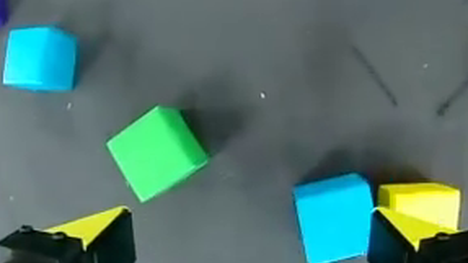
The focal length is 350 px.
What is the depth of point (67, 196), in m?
0.17
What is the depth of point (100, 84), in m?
0.17
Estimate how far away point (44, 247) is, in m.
0.07
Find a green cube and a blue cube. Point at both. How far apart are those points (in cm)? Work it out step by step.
Green cube: at (157, 152), depth ≈ 13.6 cm
Blue cube: at (41, 53), depth ≈ 14.6 cm
Gap across the image ≈ 8.0 cm
Depth gap = 14.6 - 13.6 = 1.0 cm
Distance = √(gap across the image² + depth gap²) = √(8.0² + 1.0²) = 8.1 cm
